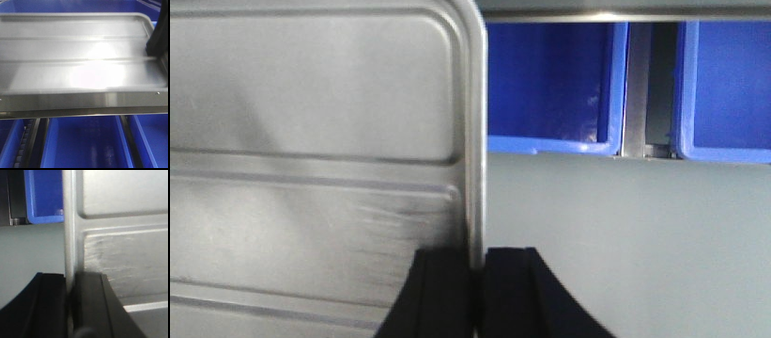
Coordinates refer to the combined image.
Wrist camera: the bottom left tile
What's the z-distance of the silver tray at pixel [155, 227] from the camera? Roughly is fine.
131 mm.

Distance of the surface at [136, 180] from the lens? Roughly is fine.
121 mm.

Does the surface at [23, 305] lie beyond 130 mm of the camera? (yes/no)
No.

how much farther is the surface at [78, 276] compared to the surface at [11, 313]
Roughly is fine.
35 mm.

